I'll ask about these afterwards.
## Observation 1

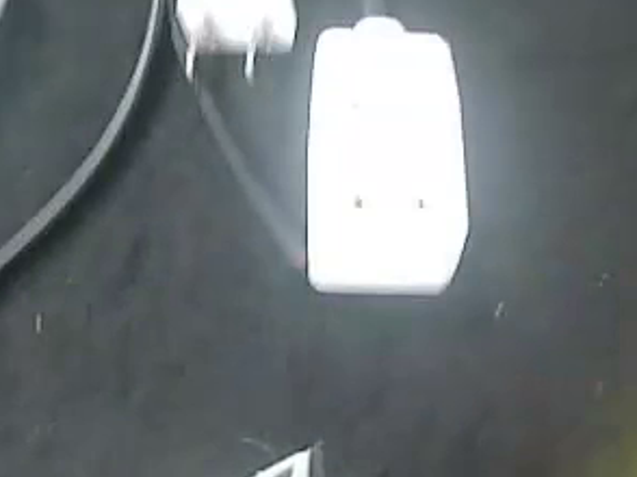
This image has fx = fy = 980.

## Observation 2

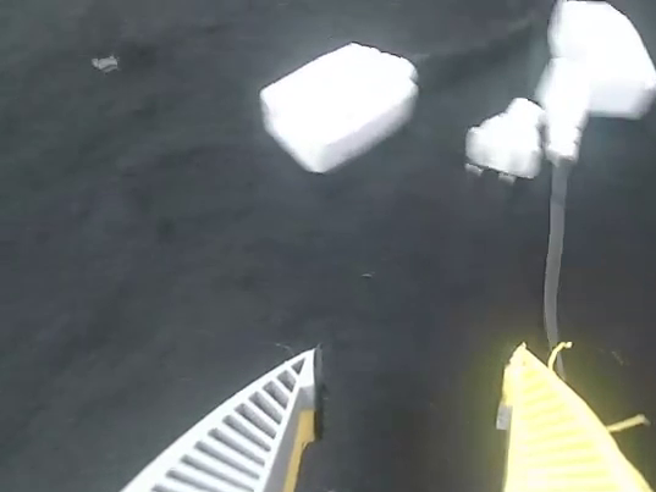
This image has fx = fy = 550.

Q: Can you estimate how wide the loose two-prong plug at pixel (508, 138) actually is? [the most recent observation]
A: Edge to edge, the loose two-prong plug at pixel (508, 138) spans 30 millimeters.
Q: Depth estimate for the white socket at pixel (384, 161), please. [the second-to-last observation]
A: The white socket at pixel (384, 161) appears at a camera distance of 190 millimeters.
